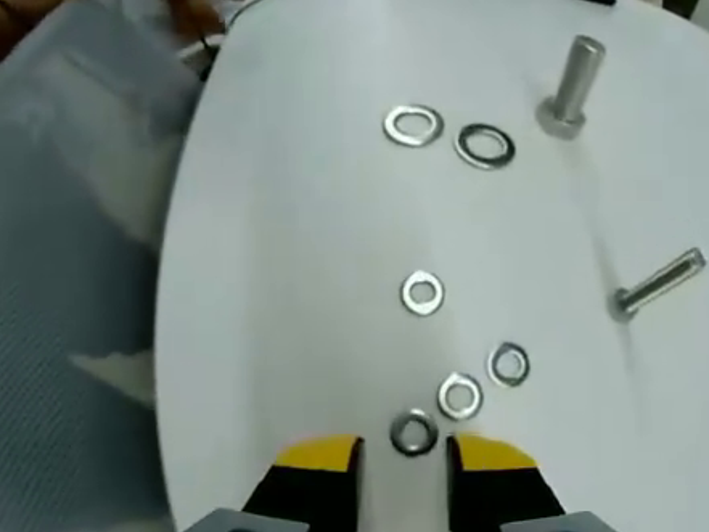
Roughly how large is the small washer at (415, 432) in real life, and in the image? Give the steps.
True span ~ 1.9 cm
Edge pixels: (389, 432), (438, 432)
Span in pixels = 438 - 389 = 49 px
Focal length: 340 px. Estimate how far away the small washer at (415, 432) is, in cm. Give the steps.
Distance from the camera = focal length * true span / span in pixels = 340 * 1.9 / 49 = 13.2 cm
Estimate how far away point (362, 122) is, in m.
0.186
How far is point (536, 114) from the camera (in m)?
0.184
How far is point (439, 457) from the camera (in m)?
0.123
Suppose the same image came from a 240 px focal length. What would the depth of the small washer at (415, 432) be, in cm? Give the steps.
Distance from the camera = focal length * true span / span in pixels = 240 * 1.9 / 49 = 9.3 cm
